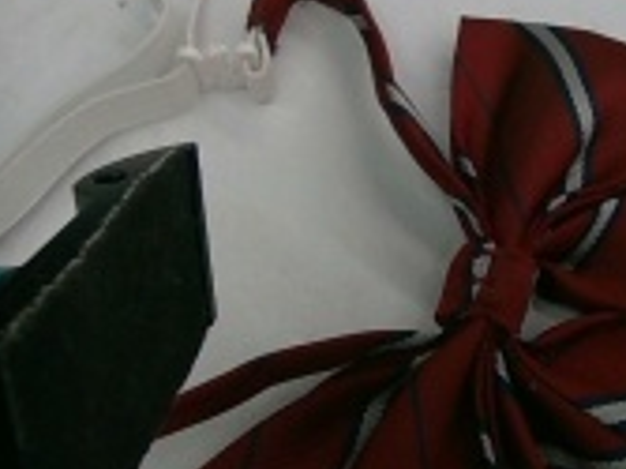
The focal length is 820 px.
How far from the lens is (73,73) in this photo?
194 mm

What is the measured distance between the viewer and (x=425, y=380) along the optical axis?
138mm

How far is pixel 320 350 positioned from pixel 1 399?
0.084m

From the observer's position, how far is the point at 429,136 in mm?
159

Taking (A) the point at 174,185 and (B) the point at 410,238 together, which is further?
(B) the point at 410,238

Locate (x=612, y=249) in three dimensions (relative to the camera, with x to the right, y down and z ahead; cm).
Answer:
(5.8, 0.3, 15.2)

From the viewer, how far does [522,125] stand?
15.8 centimetres

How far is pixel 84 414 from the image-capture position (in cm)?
7.7

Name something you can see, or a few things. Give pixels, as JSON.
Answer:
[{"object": "striped bow tie", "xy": [597, 324]}]

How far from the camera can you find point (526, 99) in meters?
0.161

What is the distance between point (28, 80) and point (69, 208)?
3.7cm

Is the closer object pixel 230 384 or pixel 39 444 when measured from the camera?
pixel 39 444

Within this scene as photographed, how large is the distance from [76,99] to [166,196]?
0.100 meters

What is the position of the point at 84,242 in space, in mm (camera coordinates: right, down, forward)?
(-20, 0, 78)

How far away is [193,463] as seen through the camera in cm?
15.4

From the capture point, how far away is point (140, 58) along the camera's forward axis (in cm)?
18.6

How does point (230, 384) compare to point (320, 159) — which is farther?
point (320, 159)

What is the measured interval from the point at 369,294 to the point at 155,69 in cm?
7.3
